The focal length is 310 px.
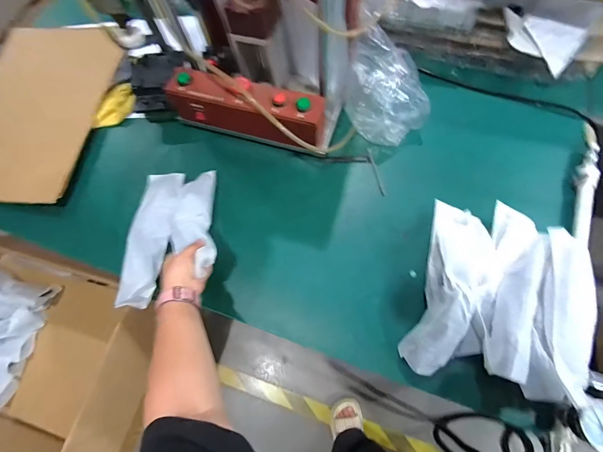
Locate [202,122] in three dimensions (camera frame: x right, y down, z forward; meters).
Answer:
(-0.221, -0.232, 0.685)

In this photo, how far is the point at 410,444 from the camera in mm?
1074

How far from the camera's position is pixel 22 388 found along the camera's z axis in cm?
79.9

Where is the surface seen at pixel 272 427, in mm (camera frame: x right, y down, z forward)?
(-109, 754, 1146)

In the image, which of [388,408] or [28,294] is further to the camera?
[388,408]

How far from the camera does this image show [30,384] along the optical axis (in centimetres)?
80.3

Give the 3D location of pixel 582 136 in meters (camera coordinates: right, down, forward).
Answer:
(0.589, -0.187, 0.642)

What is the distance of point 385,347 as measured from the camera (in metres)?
0.555

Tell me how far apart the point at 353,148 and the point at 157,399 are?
57.3 cm

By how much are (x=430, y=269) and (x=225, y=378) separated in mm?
944

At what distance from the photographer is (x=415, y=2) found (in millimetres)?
662

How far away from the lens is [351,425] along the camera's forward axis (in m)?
1.031

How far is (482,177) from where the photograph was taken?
635mm

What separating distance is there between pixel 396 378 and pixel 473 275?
0.717 ft

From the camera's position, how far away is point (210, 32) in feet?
2.139

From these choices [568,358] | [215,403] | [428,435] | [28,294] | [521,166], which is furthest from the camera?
[428,435]

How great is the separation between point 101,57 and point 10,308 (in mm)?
847

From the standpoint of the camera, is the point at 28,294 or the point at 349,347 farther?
the point at 28,294

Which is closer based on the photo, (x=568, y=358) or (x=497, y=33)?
(x=568, y=358)

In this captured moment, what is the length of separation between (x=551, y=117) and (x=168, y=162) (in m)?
0.853

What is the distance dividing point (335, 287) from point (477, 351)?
0.259m

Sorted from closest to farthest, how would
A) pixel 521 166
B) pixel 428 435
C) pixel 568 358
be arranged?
1. pixel 568 358
2. pixel 521 166
3. pixel 428 435

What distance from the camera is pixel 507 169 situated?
2.075 feet
